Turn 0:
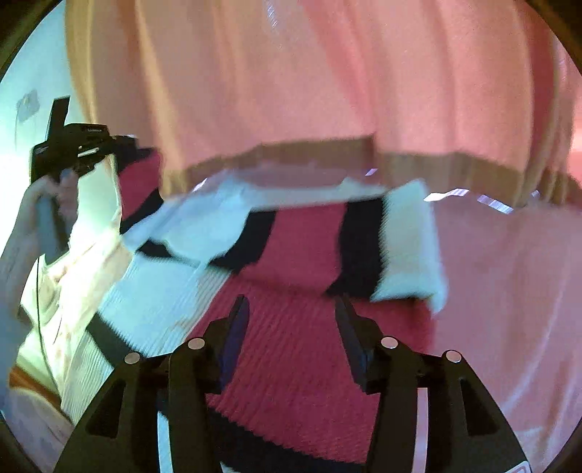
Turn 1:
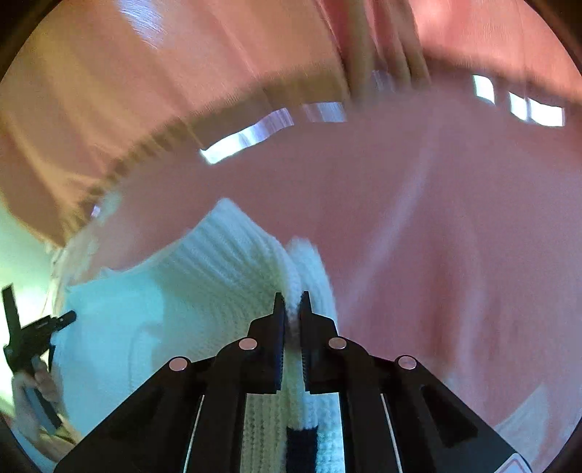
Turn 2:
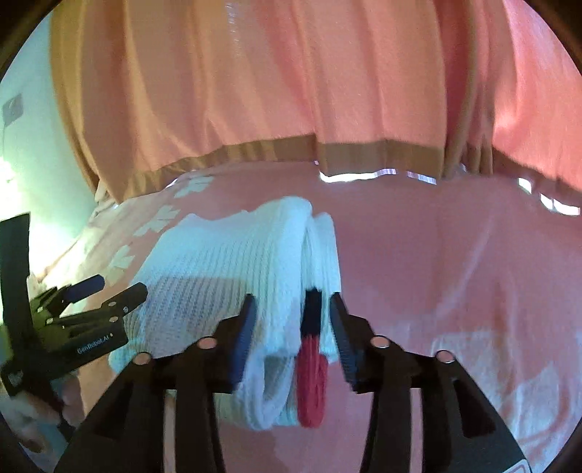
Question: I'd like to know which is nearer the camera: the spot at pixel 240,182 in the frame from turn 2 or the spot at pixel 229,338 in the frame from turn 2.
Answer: spot at pixel 229,338 in the frame from turn 2

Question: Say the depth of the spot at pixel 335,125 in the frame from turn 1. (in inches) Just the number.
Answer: 10.7

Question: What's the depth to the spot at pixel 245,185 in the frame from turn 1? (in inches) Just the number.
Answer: 10.0

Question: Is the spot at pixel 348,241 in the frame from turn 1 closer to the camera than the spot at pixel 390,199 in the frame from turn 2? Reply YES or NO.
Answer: YES.

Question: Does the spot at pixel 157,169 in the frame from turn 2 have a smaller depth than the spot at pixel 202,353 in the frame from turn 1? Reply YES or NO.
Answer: NO.

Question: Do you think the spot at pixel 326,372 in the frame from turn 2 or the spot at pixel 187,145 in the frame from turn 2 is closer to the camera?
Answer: spot at pixel 326,372 in the frame from turn 2

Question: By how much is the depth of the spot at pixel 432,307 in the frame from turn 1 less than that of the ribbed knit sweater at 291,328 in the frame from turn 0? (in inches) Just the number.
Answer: 2.4

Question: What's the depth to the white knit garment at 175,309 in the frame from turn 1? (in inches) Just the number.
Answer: 6.6

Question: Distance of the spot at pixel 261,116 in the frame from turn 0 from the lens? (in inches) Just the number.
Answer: 14.8

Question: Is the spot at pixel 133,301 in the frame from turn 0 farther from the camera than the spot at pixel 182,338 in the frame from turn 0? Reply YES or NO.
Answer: YES.

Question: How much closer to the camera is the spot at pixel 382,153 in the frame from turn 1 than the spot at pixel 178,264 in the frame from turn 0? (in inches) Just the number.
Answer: 3.1

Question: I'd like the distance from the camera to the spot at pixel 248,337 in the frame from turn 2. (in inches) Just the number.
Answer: 3.8

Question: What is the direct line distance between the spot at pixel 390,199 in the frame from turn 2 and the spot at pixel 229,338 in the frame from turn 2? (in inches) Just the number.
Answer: 12.8

